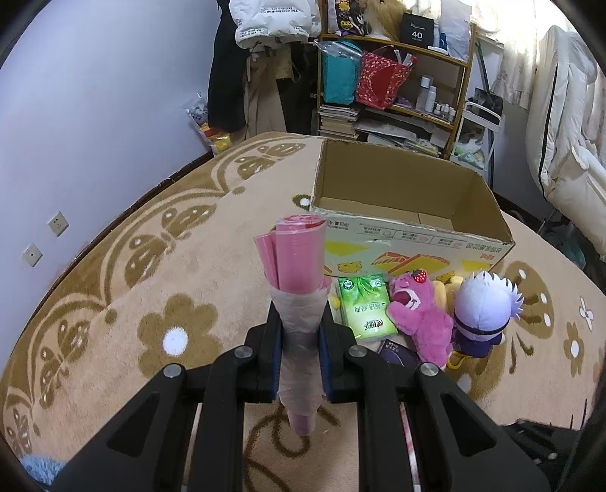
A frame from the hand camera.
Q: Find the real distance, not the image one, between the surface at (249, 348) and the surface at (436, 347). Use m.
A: Somewhere around 0.198 m.
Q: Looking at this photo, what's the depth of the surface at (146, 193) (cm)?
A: The surface at (146, 193) sits about 104.5 cm away.
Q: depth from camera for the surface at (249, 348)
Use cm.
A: I'd estimate 8.3 cm.
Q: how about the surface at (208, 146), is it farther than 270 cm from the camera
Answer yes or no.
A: no
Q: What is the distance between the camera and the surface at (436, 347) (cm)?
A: 18.9 cm.
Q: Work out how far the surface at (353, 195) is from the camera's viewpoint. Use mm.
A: I'd estimate 357 mm.
